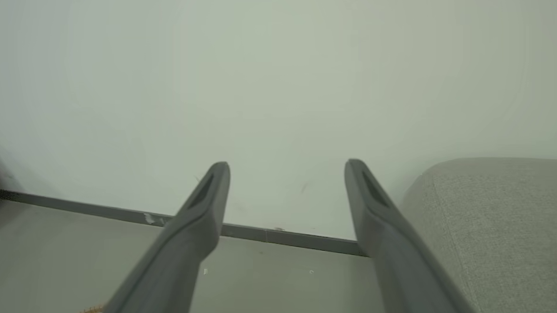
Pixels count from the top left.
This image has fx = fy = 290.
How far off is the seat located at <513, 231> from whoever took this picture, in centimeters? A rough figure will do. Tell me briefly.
About 29 centimeters from the camera.

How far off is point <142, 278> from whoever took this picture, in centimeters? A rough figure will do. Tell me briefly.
About 6 centimeters from the camera.

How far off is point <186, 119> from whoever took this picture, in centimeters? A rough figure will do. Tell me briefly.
About 60 centimeters from the camera.

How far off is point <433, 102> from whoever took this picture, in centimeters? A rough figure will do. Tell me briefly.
About 45 centimeters from the camera.

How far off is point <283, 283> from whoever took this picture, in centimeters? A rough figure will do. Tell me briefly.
About 64 centimeters from the camera.

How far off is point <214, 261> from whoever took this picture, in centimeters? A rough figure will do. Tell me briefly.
About 71 centimeters from the camera.

